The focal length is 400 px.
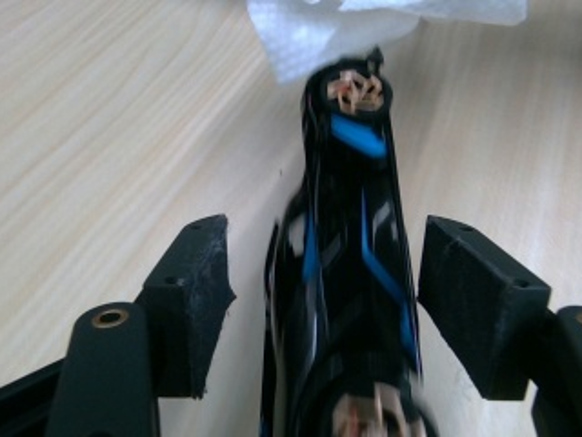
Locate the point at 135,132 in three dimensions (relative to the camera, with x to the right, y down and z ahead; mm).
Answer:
(-82, -45, 206)

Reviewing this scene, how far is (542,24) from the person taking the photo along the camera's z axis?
0.235m

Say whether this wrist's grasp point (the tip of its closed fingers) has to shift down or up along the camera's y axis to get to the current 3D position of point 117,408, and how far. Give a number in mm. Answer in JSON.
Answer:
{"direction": "down", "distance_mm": 17}

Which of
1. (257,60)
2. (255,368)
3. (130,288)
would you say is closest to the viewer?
(255,368)

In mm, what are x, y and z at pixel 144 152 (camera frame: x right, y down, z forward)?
(-74, -34, 198)

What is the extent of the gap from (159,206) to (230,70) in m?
0.099

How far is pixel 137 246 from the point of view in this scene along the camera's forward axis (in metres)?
0.168

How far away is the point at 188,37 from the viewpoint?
0.825ft

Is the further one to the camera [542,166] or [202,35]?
[202,35]

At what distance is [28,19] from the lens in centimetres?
27.9

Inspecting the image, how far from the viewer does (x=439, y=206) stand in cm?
16.9

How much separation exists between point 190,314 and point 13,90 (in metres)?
0.239

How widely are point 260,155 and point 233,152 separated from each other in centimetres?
1.4

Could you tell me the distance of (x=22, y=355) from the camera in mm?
145

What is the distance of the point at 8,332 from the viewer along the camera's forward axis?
0.150 metres

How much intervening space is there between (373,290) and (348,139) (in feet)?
0.114

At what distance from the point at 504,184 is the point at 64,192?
0.666 ft

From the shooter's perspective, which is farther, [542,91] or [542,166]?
[542,91]

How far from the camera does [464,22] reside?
0.790 feet

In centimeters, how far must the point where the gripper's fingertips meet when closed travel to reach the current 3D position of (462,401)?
7.1

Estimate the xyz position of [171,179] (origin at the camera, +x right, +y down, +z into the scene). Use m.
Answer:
(-0.057, -0.019, 0.187)

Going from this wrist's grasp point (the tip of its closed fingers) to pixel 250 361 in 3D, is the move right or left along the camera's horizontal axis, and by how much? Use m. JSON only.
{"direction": "left", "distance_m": 0.025}

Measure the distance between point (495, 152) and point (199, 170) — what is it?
0.140 meters

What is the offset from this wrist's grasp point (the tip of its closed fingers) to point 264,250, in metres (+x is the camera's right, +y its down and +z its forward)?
(-0.021, 0.007, 0.050)

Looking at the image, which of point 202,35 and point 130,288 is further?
point 202,35

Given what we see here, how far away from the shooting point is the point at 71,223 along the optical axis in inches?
6.97

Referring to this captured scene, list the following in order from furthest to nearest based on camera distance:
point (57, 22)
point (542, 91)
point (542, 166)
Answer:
point (57, 22)
point (542, 91)
point (542, 166)
